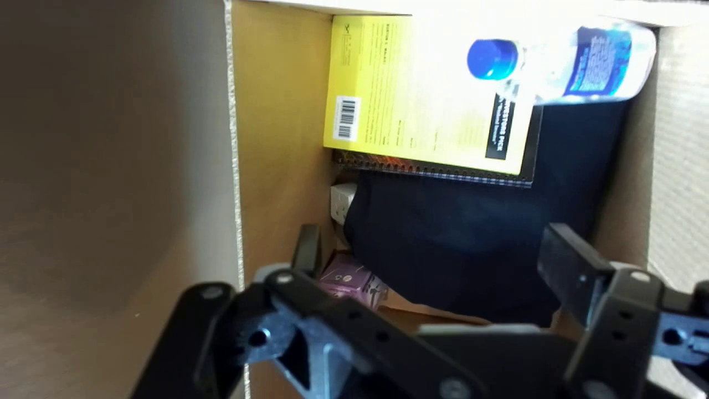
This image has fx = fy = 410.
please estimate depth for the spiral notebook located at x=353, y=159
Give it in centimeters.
Roughly 47.5 cm.
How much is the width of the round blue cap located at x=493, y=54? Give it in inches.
Probably around 1.3 in.
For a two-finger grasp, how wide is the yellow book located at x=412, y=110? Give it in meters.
Just about 0.130 m.
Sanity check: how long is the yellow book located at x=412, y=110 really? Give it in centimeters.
I'd guess 20.6 cm.
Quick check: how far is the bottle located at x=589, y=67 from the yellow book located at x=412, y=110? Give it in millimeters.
Straight line: 163 mm.
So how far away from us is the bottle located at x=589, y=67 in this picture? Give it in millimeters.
Somewhere near 300 mm.
